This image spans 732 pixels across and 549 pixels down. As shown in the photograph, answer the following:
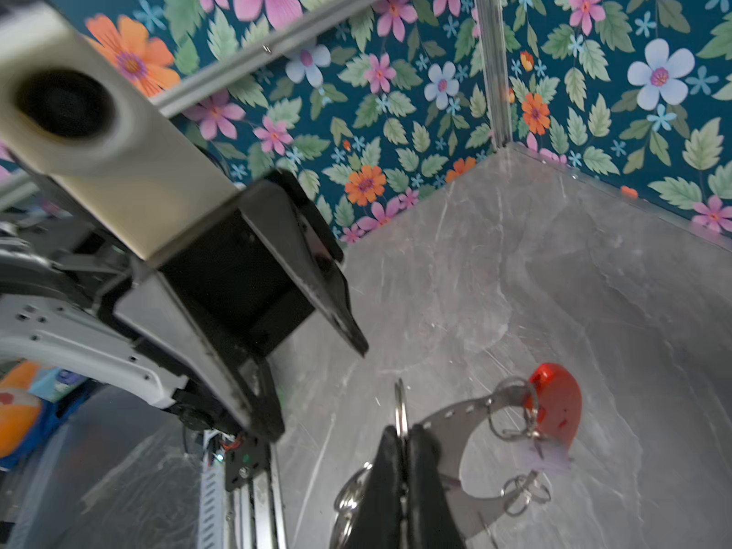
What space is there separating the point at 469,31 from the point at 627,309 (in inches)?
23.66

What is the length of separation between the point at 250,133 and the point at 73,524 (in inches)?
27.38

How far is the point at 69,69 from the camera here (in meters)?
0.094

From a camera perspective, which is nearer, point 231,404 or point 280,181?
point 231,404

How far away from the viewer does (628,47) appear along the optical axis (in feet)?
1.322

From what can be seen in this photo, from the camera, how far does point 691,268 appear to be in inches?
14.94

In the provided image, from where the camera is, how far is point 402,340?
0.522 meters

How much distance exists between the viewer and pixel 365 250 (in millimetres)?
706

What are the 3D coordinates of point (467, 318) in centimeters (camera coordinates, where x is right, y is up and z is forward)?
(17.0, -6.7, 49.2)

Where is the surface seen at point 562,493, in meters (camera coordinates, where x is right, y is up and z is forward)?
(0.213, -0.222, 0.316)

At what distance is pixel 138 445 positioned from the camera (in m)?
0.631

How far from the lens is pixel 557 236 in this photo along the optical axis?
50.7 centimetres

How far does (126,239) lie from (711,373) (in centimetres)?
53.9

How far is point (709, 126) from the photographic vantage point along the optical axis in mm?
356

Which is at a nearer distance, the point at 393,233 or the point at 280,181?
the point at 280,181

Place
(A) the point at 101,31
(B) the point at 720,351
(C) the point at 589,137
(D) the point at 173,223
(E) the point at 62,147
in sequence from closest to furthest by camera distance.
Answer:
(E) the point at 62,147
(D) the point at 173,223
(B) the point at 720,351
(A) the point at 101,31
(C) the point at 589,137

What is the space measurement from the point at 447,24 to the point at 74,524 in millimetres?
1085
